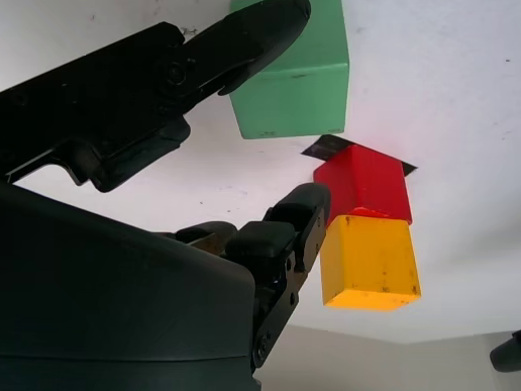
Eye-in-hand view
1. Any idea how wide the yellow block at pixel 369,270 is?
5.8 cm
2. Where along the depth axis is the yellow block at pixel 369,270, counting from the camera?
Looks like 23.6 cm.
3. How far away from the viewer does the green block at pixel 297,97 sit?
The depth is 16.5 cm.
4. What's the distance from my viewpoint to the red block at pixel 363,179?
The depth is 25.8 cm.
